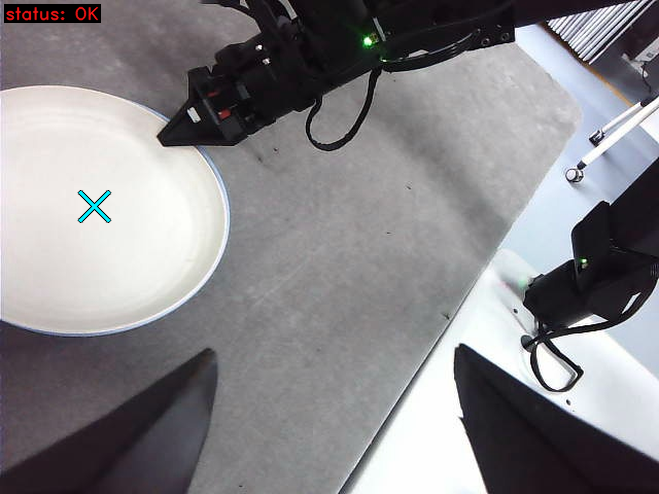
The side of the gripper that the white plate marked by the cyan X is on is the left.
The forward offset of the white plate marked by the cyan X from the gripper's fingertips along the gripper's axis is 0.230m.
